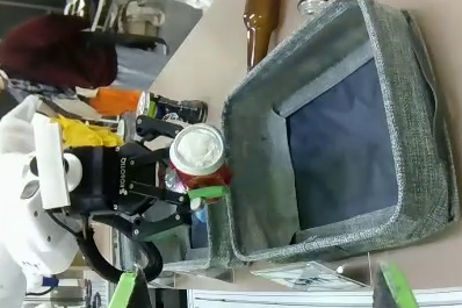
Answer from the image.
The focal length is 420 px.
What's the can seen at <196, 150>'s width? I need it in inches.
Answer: Close to 1.9 inches.
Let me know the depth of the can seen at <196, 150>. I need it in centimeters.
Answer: Roughly 36.9 centimeters.
